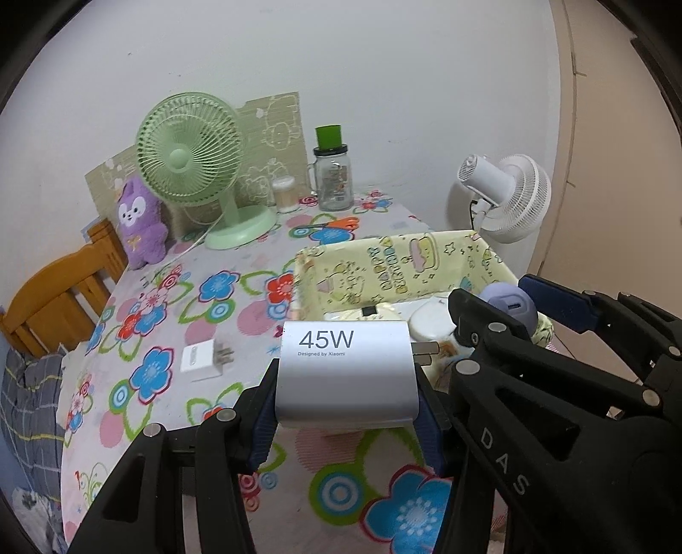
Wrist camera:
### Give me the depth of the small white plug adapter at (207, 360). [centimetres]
25.8

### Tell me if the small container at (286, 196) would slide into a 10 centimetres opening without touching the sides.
yep

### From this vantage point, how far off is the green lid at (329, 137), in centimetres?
45.1

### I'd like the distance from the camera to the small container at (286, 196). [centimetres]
55.9

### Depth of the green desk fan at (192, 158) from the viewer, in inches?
12.8

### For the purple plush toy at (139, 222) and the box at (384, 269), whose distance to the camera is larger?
purple plush toy

